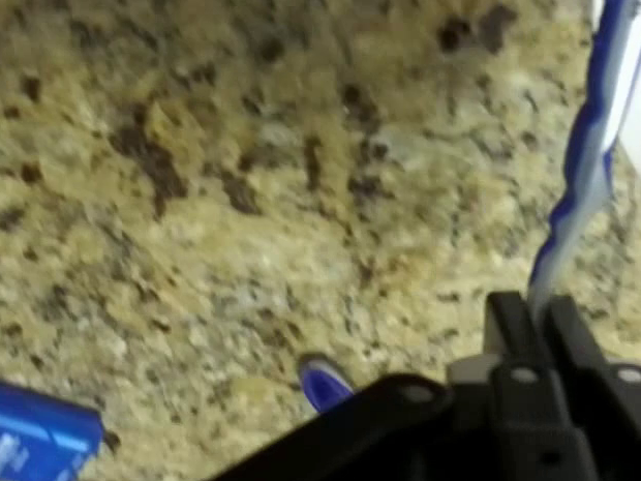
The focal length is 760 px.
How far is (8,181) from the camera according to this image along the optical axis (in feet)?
0.760

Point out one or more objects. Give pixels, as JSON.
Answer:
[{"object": "blue toothbrush", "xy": [605, 47]}]

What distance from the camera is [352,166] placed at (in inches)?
8.97

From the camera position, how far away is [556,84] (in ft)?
0.688

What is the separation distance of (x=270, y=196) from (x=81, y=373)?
4.23 inches

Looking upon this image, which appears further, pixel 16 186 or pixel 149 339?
pixel 149 339

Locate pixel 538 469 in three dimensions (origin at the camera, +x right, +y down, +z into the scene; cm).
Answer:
(2.7, 2.9, 9.2)

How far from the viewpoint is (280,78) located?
210mm

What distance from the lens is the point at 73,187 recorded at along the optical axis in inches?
9.17

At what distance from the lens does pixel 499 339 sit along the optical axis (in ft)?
0.484

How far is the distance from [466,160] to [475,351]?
87 millimetres

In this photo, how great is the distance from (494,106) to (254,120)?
6.8cm

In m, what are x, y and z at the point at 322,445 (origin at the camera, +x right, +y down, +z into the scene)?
(0.000, 0.028, 0.105)

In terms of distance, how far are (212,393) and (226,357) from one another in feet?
0.073

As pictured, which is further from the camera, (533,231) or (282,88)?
(533,231)

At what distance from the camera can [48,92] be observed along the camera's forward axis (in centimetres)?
21.3

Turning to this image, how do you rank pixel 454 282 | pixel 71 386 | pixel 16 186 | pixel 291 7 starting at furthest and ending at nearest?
pixel 71 386 → pixel 454 282 → pixel 16 186 → pixel 291 7

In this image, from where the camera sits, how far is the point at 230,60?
20.7cm
